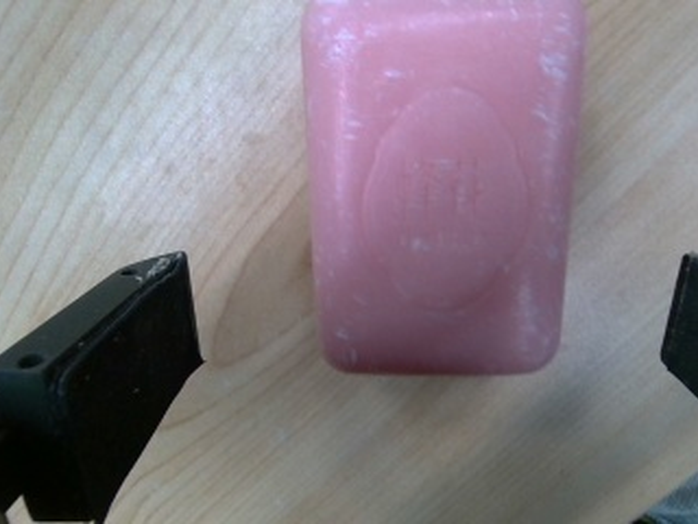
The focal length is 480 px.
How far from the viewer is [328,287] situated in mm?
96

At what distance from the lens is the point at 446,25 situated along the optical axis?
0.262 ft

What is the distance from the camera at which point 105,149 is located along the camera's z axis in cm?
12.1

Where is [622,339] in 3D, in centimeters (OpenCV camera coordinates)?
(7.4, 2.1, 12.3)

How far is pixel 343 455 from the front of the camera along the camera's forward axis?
0.140 metres

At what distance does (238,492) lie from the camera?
0.146 m

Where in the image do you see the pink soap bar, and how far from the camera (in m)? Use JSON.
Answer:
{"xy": [441, 184], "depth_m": 0.087}

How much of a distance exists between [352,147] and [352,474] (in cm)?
10.1

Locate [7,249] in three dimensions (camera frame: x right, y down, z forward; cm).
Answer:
(-9.0, -0.3, 13.0)

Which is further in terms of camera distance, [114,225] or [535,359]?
[114,225]

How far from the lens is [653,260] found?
117mm

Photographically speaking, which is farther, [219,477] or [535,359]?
[219,477]

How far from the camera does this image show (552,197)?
0.086 meters

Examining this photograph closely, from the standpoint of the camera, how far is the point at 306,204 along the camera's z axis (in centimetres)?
12.0

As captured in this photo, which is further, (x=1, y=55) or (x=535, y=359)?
(x=1, y=55)

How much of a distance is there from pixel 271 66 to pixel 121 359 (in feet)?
0.243

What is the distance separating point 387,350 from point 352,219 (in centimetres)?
2.8

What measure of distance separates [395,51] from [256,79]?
0.144 ft
